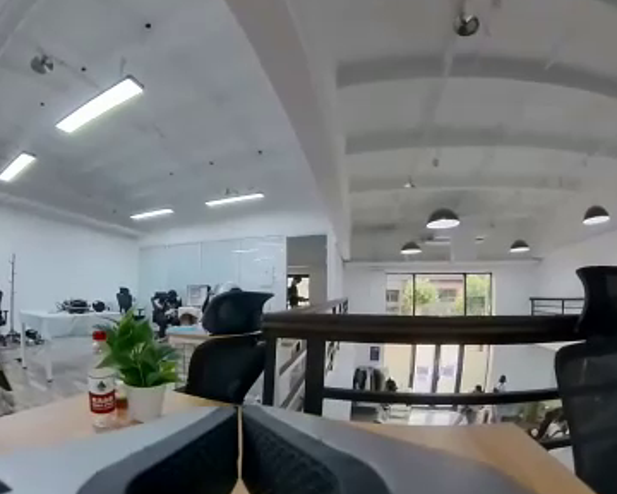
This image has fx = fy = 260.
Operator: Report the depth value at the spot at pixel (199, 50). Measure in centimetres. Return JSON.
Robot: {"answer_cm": 241.4}
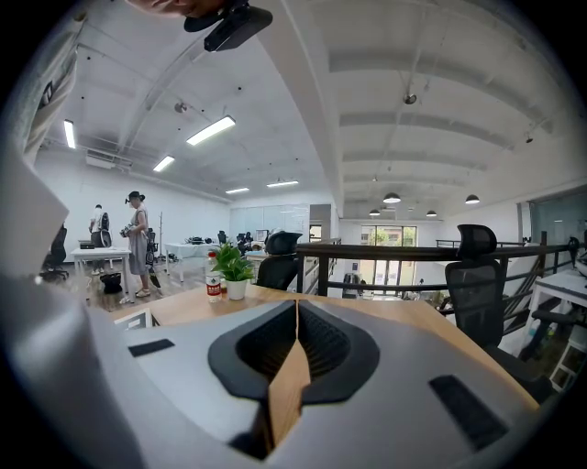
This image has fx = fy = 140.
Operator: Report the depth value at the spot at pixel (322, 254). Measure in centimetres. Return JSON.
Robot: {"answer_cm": 81.9}
